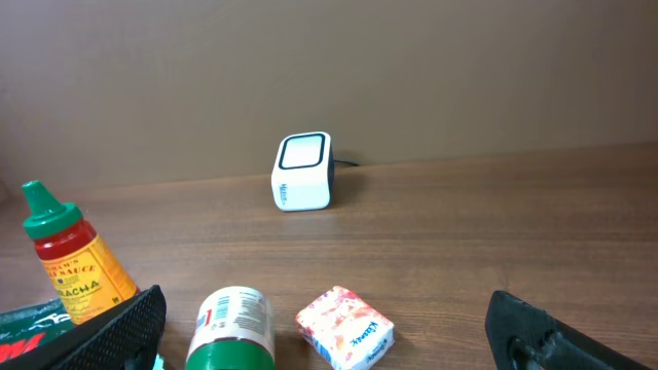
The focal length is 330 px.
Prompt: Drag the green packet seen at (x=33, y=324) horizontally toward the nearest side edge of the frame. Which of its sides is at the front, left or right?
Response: left

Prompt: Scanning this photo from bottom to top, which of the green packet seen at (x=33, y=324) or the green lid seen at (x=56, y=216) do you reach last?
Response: the green lid

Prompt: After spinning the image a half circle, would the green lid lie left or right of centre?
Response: right

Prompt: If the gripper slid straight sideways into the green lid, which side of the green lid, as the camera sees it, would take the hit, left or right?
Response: right

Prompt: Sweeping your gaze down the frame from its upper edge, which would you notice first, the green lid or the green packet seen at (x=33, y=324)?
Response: the green lid

